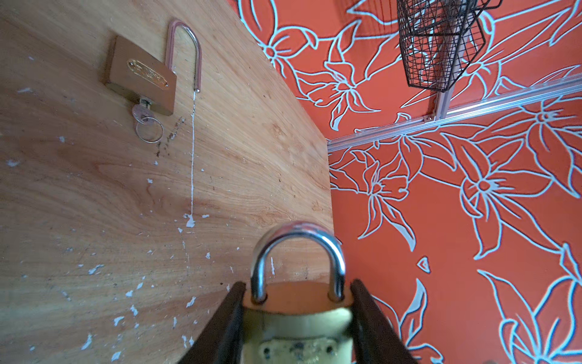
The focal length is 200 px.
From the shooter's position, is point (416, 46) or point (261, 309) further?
point (416, 46)

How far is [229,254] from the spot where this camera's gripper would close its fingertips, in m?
0.20

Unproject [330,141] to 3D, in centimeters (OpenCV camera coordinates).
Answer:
(14.6, -13.3, 86.0)

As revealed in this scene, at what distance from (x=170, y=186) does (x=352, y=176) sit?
2.278 feet

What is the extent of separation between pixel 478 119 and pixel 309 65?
23.12 inches

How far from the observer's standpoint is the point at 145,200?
0.625ft

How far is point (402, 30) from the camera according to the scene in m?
0.41

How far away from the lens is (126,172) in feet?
0.59

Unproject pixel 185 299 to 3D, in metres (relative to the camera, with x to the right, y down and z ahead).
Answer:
(-0.113, 0.119, 0.208)

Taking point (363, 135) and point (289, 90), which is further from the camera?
point (363, 135)

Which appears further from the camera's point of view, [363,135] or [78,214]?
[363,135]

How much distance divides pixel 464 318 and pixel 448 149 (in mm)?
463

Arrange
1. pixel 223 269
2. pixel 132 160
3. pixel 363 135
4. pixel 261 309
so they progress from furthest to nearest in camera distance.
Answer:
pixel 363 135, pixel 223 269, pixel 132 160, pixel 261 309

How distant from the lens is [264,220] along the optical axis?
0.35 metres

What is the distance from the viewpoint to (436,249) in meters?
0.62

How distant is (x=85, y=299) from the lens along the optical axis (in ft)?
0.48

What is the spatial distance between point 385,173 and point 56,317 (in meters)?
0.79

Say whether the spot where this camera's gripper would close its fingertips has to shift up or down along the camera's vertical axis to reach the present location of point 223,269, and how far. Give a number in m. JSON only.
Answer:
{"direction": "down", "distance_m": 0.061}

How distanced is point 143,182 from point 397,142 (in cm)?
78.5

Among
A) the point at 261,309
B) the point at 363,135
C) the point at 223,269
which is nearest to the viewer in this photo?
the point at 261,309

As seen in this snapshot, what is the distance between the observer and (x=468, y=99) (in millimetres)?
649

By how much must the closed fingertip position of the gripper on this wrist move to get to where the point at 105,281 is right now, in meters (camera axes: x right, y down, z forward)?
(-0.145, 0.025, 0.062)

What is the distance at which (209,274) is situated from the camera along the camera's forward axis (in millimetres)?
237

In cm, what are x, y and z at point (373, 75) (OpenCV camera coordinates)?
(21.3, -25.3, 55.9)

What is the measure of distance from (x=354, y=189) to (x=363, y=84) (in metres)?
0.36

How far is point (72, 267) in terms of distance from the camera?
0.466 feet

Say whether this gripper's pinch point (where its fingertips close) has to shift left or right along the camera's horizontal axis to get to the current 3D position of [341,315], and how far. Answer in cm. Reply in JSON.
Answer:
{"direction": "right", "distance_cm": 1.8}
